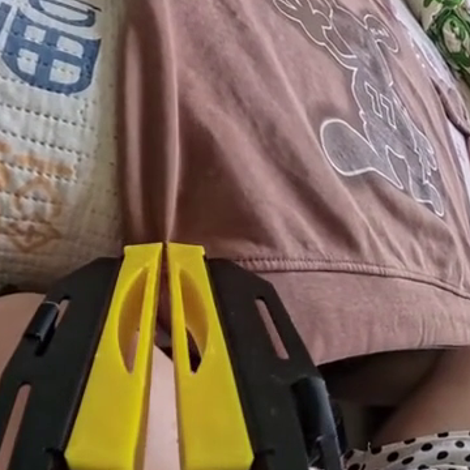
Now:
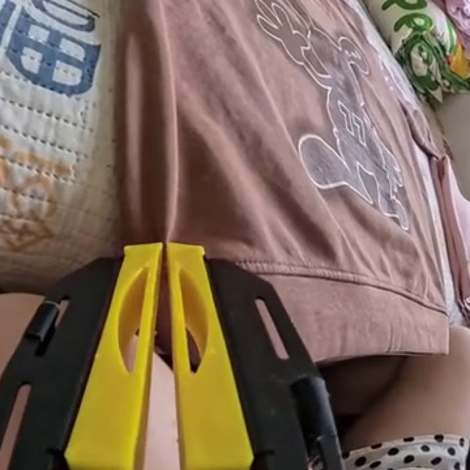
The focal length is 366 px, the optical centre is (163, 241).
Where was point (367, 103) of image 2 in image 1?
[397, 83]
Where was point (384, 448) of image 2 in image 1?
[417, 443]
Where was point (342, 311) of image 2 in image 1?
[368, 305]
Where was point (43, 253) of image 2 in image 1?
[53, 253]
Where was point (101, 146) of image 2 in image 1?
[103, 144]
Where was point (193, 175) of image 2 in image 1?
[197, 170]
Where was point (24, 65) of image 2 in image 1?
[20, 68]
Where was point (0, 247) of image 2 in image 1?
[9, 249]
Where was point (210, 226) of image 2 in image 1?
[215, 223]
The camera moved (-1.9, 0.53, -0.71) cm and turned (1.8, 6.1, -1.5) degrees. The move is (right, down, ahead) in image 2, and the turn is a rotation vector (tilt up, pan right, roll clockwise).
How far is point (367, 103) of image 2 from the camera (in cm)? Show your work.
Same point in image 1: (397, 83)
Lens distortion: too large to triangulate
Depth by eye ≈ 56.4 cm
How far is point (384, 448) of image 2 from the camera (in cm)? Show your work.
Same point in image 1: (417, 443)
Lens distortion: too large to triangulate
Depth by eye ≈ 50.7 cm
